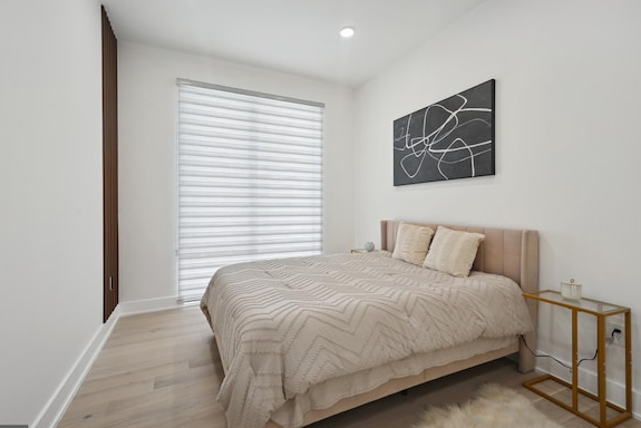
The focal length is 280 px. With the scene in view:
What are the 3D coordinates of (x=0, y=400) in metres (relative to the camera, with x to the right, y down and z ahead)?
(-1.21, 0.70, 0.98)

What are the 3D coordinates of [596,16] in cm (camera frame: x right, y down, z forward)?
(167, -120, 176)

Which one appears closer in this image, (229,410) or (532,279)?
(229,410)

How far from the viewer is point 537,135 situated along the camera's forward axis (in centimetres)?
204

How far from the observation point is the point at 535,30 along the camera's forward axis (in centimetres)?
206

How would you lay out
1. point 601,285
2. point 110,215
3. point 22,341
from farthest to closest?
point 110,215 → point 601,285 → point 22,341

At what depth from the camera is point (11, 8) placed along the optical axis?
108 cm

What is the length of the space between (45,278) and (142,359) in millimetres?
1023

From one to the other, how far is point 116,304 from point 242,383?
2384 mm

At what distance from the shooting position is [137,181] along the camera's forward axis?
2.89 meters

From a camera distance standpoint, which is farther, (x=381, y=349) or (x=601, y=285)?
(x=601, y=285)

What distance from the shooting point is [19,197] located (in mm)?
1126

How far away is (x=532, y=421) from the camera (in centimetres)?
150

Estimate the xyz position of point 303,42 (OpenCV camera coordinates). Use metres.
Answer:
(-0.19, -1.80, 2.88)

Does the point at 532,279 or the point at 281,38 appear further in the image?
the point at 281,38

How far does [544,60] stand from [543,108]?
33 centimetres

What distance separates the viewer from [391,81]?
133 inches

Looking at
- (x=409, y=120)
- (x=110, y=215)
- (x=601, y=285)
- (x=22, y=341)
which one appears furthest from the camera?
(x=409, y=120)

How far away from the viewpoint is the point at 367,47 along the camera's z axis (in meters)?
3.01

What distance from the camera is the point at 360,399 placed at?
55.6 inches

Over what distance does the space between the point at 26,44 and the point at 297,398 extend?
6.61ft

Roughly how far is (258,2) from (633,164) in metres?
2.80

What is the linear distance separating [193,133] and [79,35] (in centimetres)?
137
